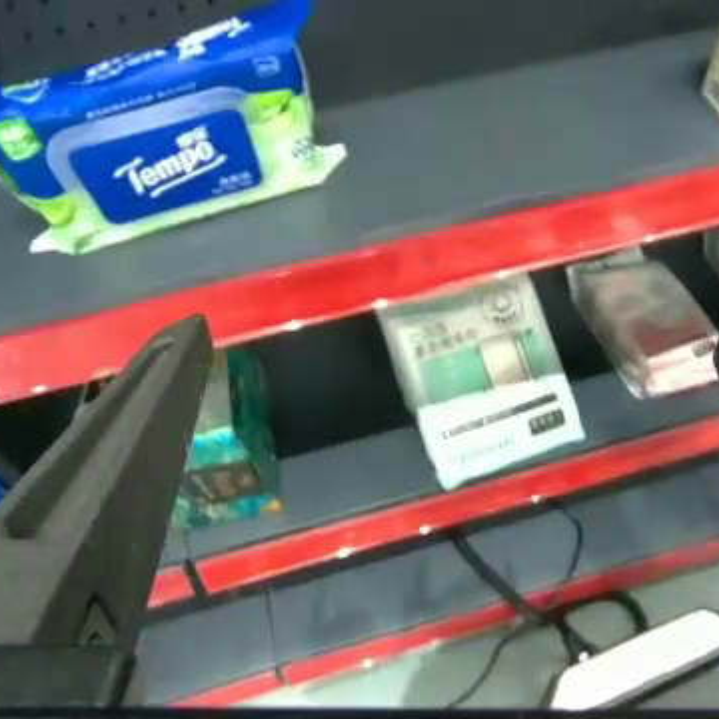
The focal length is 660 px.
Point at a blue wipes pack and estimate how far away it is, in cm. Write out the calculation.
Position in the image: (154, 138)
Opposite edges: (114, 59), (157, 229)
Apparent size = √((157 − 114)² + (229 − 59)²) = 175 px
True size ≈ 9.9 cm
Depth = focal length × true size ÷ apparent size = 660 × 9.9 ÷ 175 = 37.3 cm
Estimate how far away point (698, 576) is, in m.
1.18
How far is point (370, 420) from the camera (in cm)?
80.4
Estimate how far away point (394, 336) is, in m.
0.74
